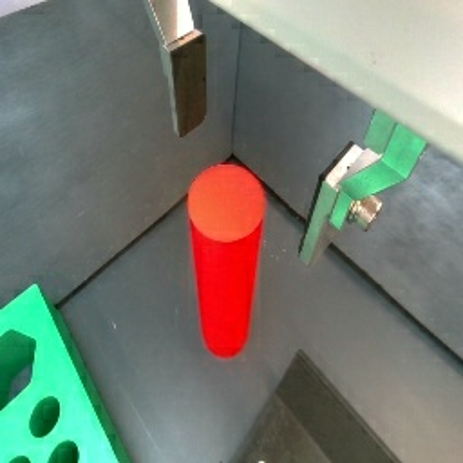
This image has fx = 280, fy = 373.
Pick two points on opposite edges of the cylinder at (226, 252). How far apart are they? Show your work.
Real span ≈ 15.0 cm
Edge pixels: (226, 165), (226, 357)
Apparent span = 357 − 165 = 192 px
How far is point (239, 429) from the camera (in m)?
0.255
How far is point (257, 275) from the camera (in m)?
0.329
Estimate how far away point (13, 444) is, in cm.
20.5
